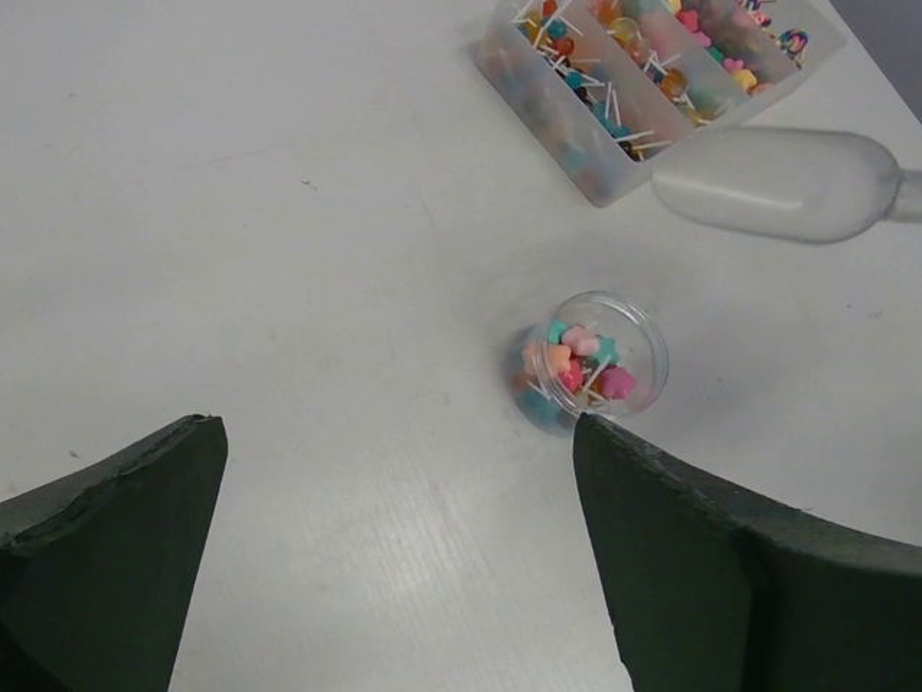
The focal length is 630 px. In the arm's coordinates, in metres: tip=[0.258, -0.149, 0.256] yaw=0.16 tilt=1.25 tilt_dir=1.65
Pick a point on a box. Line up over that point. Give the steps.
Box: pixel (539, 121)
Spot straight below the gripper: (306, 527)
Offset right in the image ≈ 0.165 m
Offset up in the image ≈ 0.315 m
Image right, in the arm's axes = (cos(yaw), sin(yaw)) = (cos(0.16), sin(0.16)) = (0.987, 0.159)
Image up, in the arm's axes = (-sin(yaw), cos(yaw)) = (-0.159, 0.987)
Move = offset right × image right + offset up × image up = 0.165 × (0.987, 0.159) + 0.315 × (-0.159, 0.987) = (0.113, 0.337) m
Target = tip + move = (0.258, -0.149) + (0.113, 0.337) = (0.371, 0.188) m
Length of the move = √(0.113² + 0.337²) = 0.355 m
Lined up before the move (within 0.02 m)? 0.355 ≥ 0.02, so no
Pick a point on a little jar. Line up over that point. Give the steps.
Little jar: pixel (650, 336)
Spot straight below the gripper: (306, 527)
Offset right in the image ≈ 0.212 m
Offset up in the image ≈ 0.121 m
Image right, in the arm's axes = (cos(yaw), sin(yaw)) = (cos(0.16), sin(0.16)) = (0.987, 0.159)
Image up, in the arm's axes = (-sin(yaw), cos(yaw)) = (-0.159, 0.987)
Move = offset right × image right + offset up × image up = 0.212 × (0.987, 0.159) + 0.121 × (-0.159, 0.987) = (0.190, 0.153) m
Target = tip + move = (0.258, -0.149) + (0.190, 0.153) = (0.448, 0.004) m
Length of the move = √(0.190² + 0.153²) = 0.244 m
Lined up before the move (within 0.02 m)? 0.244 ≥ 0.02, so no
